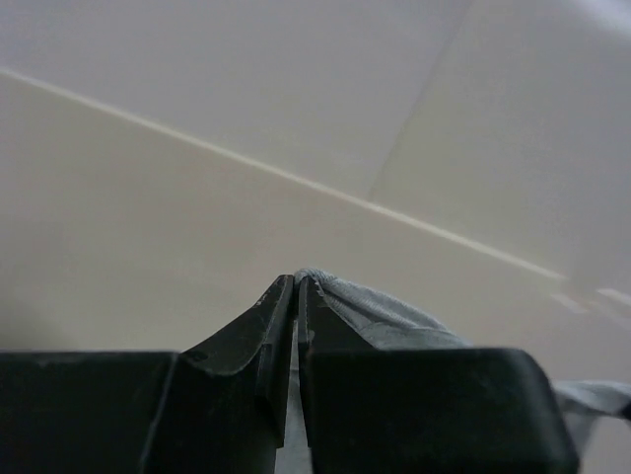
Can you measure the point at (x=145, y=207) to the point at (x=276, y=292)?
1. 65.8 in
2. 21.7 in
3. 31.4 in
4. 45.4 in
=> 2.
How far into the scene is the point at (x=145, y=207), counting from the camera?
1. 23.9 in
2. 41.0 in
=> 1.
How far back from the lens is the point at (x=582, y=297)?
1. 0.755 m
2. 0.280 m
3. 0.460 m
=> 1.
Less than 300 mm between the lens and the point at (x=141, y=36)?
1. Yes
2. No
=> 2.
